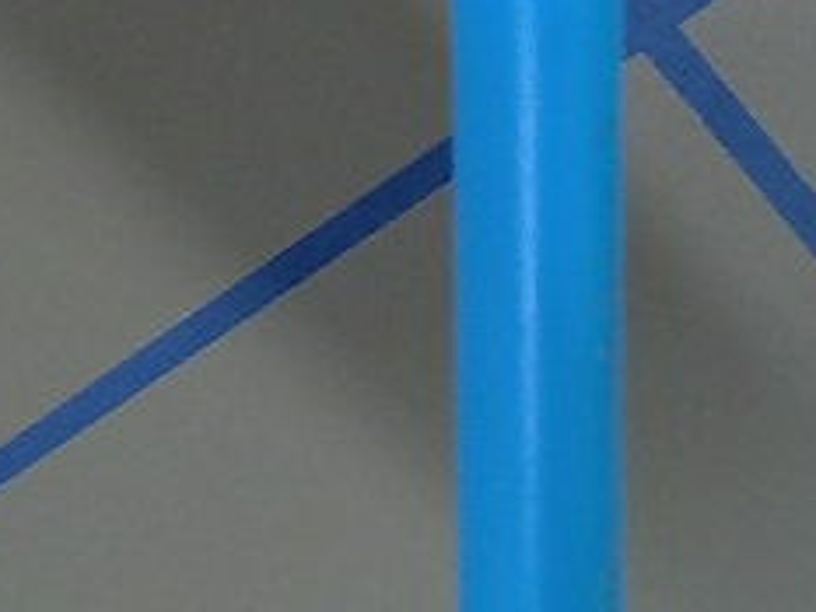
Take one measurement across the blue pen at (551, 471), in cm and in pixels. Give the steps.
Real size ≈ 1.3 cm
Edge pixels: (458, 472), (616, 471)
Size in pixels = √((616 − 458)² + (472 − 471)²) = 158 px
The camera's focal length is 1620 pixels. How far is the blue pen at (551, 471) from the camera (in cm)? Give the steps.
Distance from the camera = focal length × real size / size in pixels = 1620 × 1.3 / 158 = 13.3 cm
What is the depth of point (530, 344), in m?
0.129
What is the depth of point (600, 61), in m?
0.129
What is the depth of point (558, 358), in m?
0.129
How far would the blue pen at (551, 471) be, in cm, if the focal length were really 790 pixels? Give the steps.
Distance from the camera = focal length × real size / size in pixels = 790 × 1.3 / 158 = 6.5 cm
